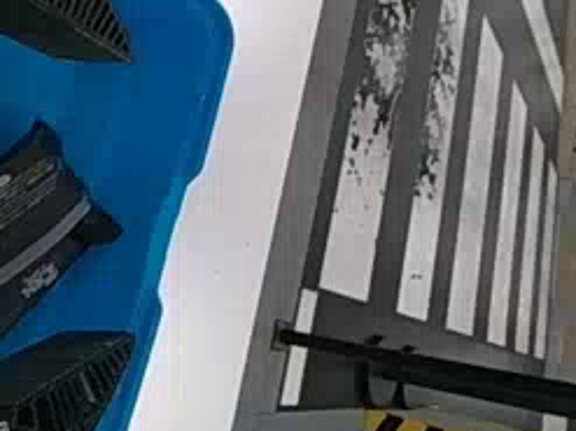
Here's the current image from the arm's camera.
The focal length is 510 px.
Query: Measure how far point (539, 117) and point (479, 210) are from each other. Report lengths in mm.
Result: I get 2206 millimetres.
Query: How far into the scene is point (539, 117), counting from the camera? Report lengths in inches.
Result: Roughly 197.3 inches from the viewpoint.
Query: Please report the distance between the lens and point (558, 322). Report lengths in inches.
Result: It's about 234.7 inches away.
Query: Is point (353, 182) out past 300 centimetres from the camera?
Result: no
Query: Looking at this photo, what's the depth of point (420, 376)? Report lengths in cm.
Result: I'd estimate 216.5 centimetres.
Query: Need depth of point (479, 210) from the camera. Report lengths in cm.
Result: The camera is 347.5 centimetres from point (479, 210).
